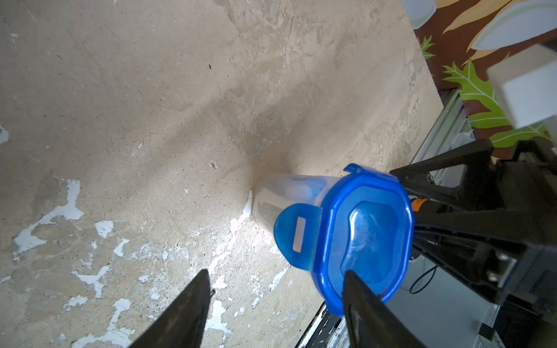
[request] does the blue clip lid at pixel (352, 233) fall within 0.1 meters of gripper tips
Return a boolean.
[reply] True
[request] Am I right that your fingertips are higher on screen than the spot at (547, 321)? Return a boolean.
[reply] True
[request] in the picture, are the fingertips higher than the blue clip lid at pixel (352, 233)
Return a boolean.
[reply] False
